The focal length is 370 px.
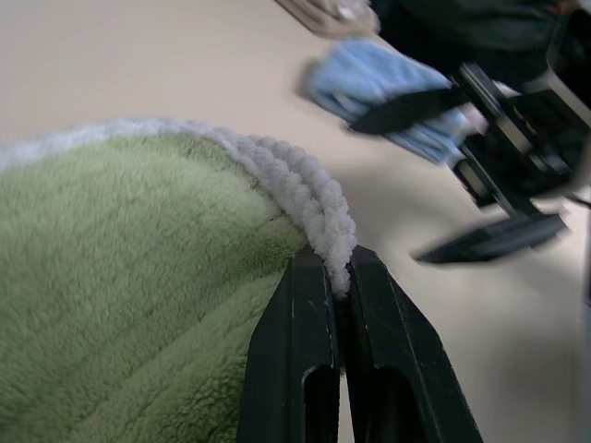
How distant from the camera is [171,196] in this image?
0.10 meters

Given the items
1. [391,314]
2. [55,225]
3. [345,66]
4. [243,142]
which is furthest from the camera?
[345,66]

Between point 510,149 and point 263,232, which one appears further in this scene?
point 510,149

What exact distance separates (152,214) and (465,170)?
0.17 m

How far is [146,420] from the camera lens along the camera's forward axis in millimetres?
68

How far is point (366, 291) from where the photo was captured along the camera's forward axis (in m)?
0.07

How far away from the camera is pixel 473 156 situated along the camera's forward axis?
0.650 ft

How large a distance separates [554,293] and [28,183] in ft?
1.07

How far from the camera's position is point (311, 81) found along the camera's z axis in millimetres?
354

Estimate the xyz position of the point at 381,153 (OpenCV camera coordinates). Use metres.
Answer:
(0.080, -0.065, 0.339)

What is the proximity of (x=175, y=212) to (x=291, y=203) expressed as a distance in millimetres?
32

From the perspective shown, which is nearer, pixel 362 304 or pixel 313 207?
pixel 362 304

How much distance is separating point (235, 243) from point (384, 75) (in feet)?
1.12

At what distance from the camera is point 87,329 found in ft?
0.28

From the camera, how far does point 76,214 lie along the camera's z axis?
93 mm

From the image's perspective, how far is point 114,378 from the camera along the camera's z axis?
8.1 cm

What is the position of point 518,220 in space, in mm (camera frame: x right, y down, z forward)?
(106, -1, 172)

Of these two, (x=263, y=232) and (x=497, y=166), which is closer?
(x=263, y=232)

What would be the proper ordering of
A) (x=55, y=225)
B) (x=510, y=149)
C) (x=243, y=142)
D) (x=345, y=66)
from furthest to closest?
(x=345, y=66) > (x=510, y=149) > (x=243, y=142) > (x=55, y=225)

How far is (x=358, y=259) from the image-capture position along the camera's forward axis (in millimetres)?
80

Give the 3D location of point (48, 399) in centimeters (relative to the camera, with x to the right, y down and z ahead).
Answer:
(-5.4, 3.8, 7.8)

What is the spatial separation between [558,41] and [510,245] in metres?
0.09

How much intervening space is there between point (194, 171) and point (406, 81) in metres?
0.35
